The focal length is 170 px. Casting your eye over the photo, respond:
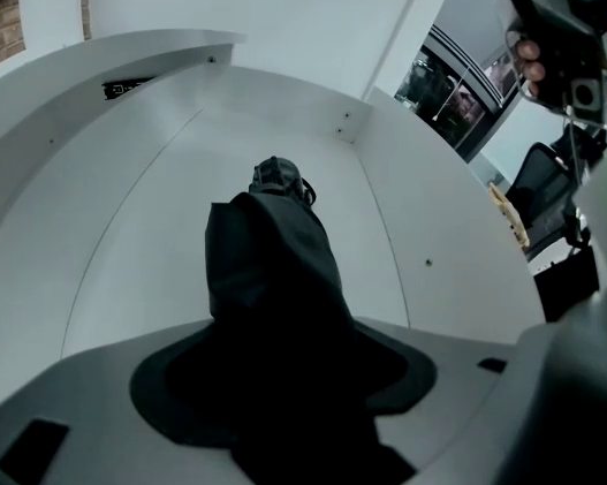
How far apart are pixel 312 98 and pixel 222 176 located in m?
0.204

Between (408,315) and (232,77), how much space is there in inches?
15.38

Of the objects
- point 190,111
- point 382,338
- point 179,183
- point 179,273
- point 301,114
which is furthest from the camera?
point 301,114

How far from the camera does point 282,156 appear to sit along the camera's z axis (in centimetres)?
21.1

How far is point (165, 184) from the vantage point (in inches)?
5.20

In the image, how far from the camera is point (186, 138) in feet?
0.559

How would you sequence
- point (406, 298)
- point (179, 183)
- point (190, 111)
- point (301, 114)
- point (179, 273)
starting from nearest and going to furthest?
point (179, 273) → point (179, 183) → point (406, 298) → point (190, 111) → point (301, 114)

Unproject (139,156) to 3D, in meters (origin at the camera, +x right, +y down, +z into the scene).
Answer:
(-0.153, -0.081, 0.112)

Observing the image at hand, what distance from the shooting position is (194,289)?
10.6cm

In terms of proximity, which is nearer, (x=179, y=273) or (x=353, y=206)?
(x=179, y=273)

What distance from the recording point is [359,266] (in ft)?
0.543

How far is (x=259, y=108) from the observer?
236mm

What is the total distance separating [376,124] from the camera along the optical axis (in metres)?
0.237

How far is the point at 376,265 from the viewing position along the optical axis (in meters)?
0.173

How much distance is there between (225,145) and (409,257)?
9.79 inches

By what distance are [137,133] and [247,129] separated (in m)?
0.154

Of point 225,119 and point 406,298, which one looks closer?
point 406,298

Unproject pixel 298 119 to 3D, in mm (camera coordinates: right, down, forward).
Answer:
(-4, -210, 257)

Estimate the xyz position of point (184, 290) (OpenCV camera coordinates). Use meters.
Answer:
(-0.081, 0.035, 0.103)

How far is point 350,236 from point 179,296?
0.162 metres

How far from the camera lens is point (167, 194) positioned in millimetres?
129

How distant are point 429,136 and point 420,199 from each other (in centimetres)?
7.1

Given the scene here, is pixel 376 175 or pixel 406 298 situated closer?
pixel 406 298
